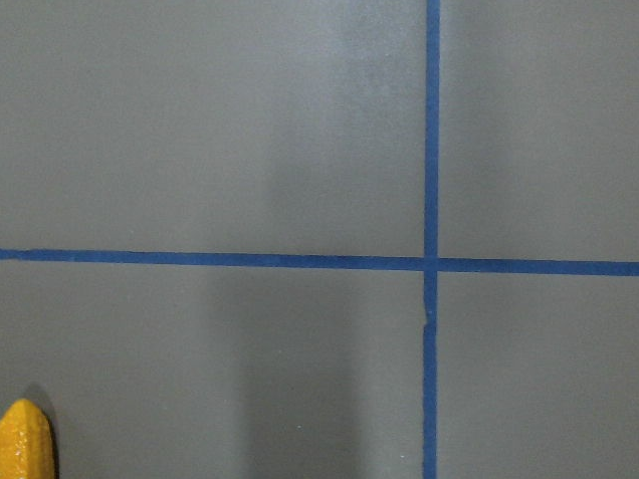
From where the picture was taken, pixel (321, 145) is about 364 mm away.
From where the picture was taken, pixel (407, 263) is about 350 mm away.
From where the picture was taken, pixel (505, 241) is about 343 mm away.
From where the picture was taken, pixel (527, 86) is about 346 mm away.
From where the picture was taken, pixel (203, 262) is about 370 mm away.
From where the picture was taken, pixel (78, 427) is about 378 mm away.
